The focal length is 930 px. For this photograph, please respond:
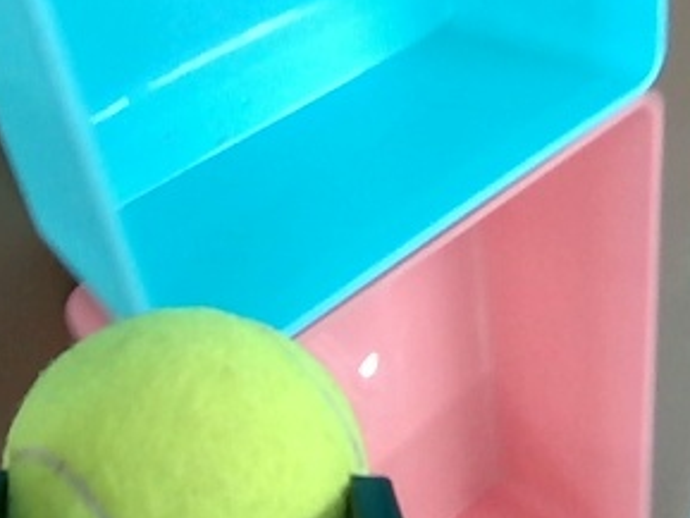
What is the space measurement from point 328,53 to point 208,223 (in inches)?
4.03

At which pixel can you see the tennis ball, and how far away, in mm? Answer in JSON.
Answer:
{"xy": [180, 504], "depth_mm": 139}

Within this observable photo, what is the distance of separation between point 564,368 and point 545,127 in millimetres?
229

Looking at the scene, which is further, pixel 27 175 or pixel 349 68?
pixel 349 68

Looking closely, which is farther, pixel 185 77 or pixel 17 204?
pixel 185 77

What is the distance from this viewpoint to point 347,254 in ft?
1.017

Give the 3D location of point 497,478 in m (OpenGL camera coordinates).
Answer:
(0.096, -0.140, -0.619)

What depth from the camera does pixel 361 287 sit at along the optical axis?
30.2 centimetres

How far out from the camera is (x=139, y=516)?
138mm

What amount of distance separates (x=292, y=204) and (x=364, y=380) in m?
0.175

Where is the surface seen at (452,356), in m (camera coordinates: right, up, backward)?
(0.059, -0.054, -0.535)

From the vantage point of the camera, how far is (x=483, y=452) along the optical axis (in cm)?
59.7

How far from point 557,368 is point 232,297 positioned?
294mm

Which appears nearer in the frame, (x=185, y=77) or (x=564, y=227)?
(x=185, y=77)

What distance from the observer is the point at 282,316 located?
0.954 feet

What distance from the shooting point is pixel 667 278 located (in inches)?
27.16

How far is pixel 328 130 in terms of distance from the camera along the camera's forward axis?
0.370 m

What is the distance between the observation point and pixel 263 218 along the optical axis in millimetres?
332
